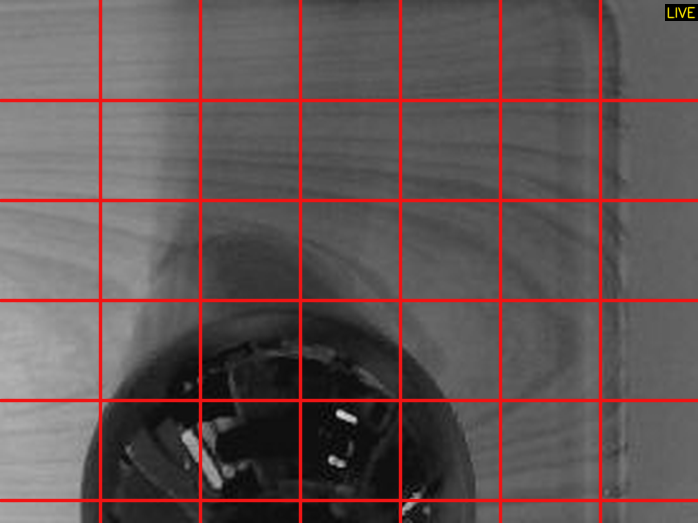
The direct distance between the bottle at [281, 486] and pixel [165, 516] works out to 2.1 cm.
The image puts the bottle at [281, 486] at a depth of 19.4 cm.
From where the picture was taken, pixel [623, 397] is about 40.1 cm away.
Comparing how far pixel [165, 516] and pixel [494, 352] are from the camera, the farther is pixel [494, 352].
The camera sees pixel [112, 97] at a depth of 37.4 cm.
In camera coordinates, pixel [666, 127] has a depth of 39.4 cm.
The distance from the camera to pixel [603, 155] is 39.0 cm.
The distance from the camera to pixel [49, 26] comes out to 37.0 cm.
